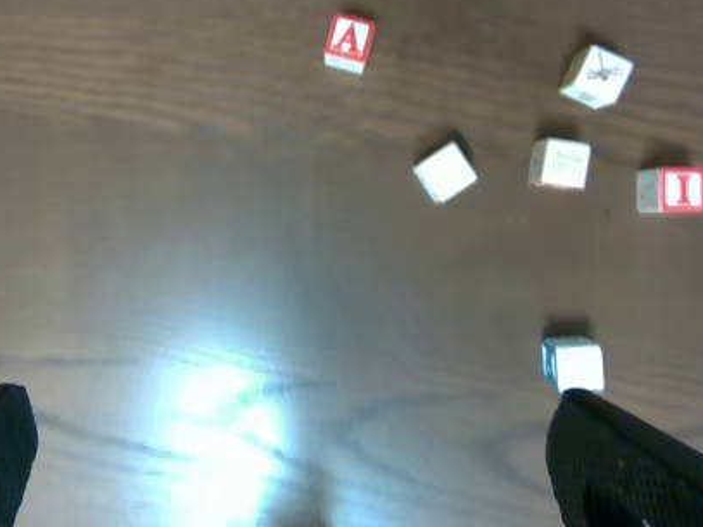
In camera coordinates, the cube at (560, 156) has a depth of 15 inches.
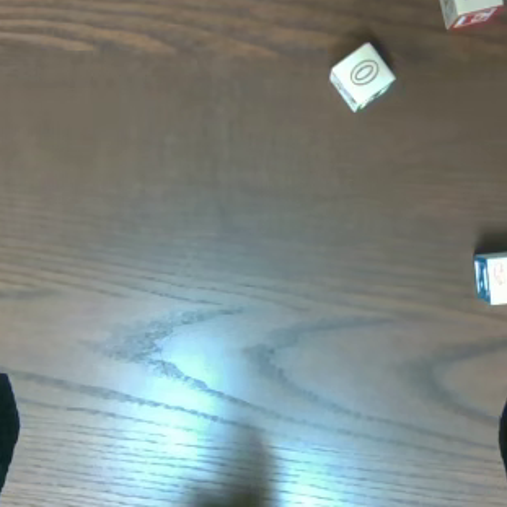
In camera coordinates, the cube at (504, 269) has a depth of 13 inches.
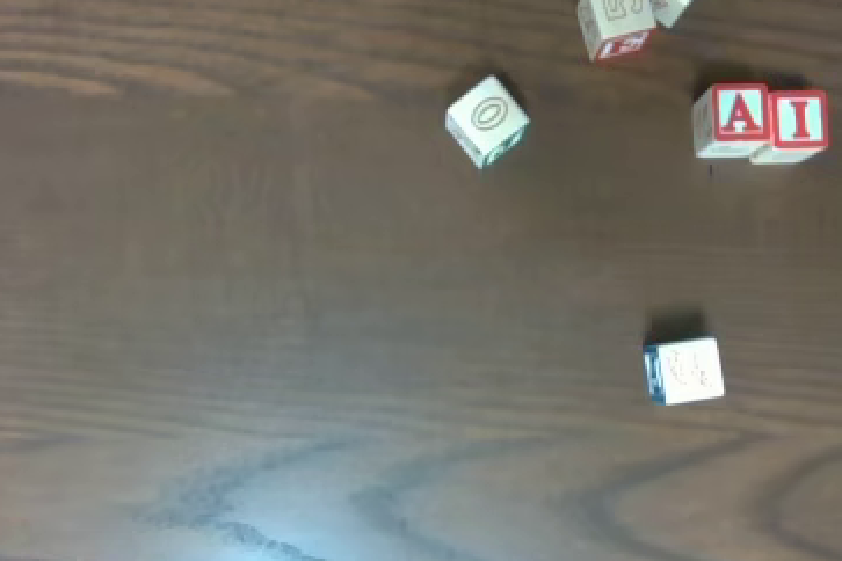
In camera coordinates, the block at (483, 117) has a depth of 15 inches.
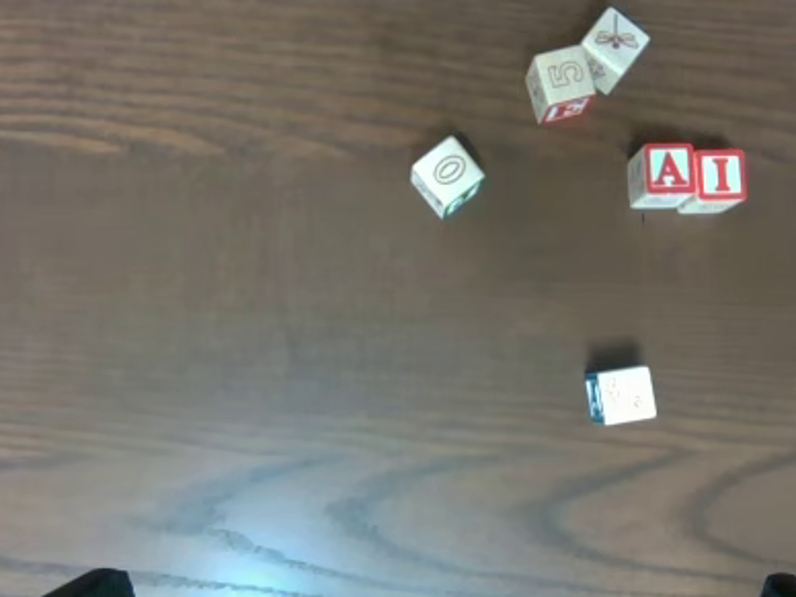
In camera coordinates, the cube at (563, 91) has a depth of 15 inches.
